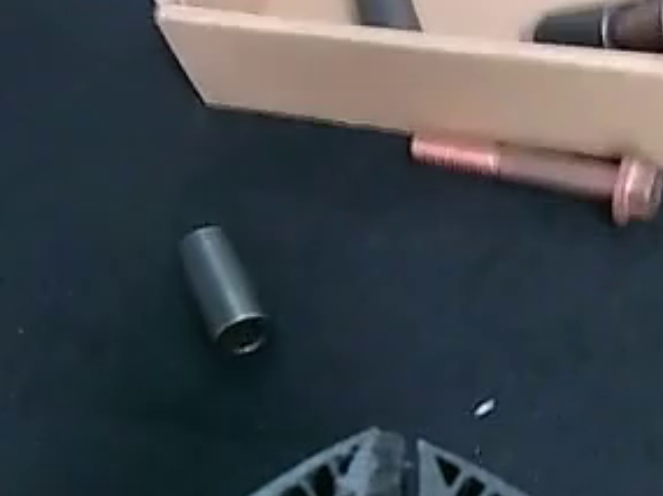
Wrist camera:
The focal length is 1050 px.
Query: Depth reading at the empty sleeve (millimetres)? Number only.
Result: 276
Query: Grasp planning: width of the empty sleeve (millimetres)? Number only.
Result: 15
Query: The empty sleeve, length end to end (millimetres)? Number only.
Result: 36
